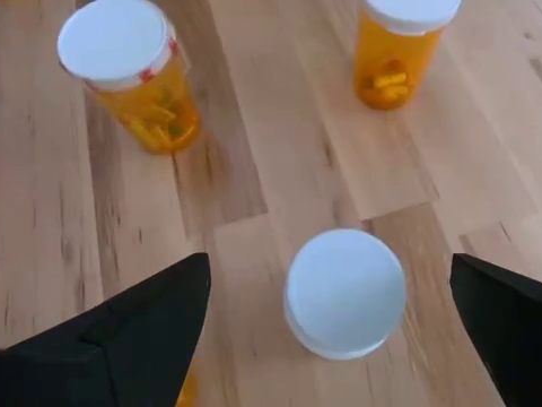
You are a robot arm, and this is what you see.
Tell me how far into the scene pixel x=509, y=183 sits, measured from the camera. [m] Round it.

0.18

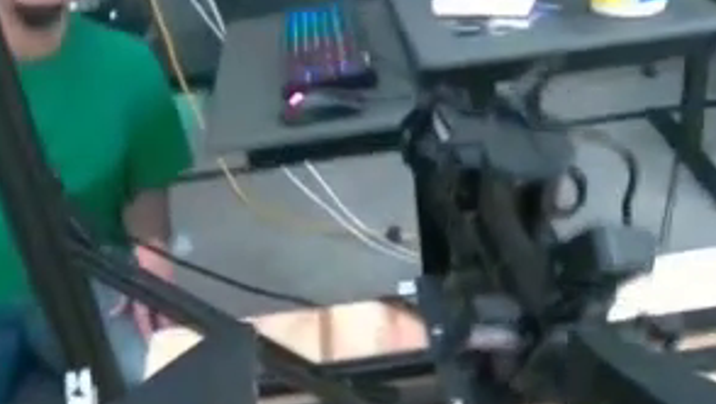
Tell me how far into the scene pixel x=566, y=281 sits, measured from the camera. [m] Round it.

0.55

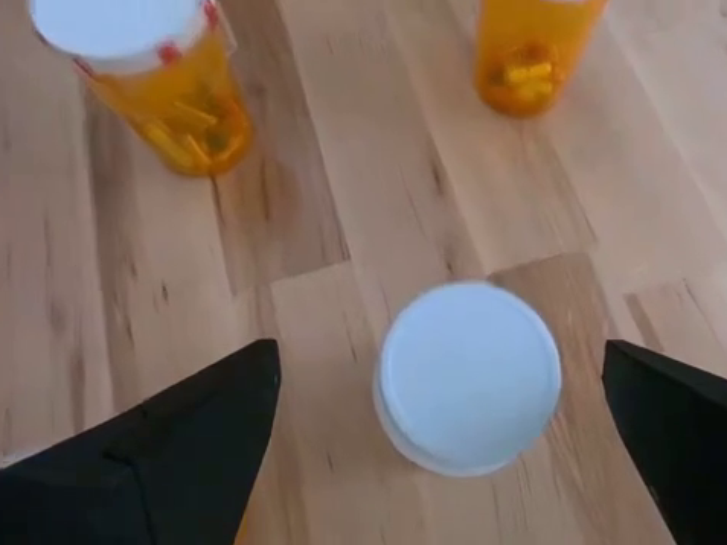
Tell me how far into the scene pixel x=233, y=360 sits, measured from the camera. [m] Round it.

0.10

